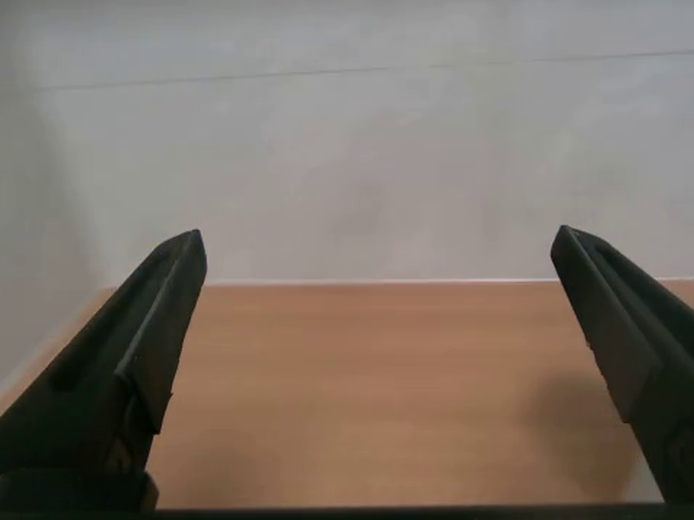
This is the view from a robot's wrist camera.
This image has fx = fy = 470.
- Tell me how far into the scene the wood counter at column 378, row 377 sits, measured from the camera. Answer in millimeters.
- 682 millimeters
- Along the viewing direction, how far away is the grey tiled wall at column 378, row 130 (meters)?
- 0.766 meters
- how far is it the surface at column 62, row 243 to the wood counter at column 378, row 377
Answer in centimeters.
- 63.1 centimeters
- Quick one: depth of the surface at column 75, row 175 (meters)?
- 0.847 meters
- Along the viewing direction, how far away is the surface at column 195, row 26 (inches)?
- 27.9 inches
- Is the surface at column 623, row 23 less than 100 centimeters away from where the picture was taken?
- yes
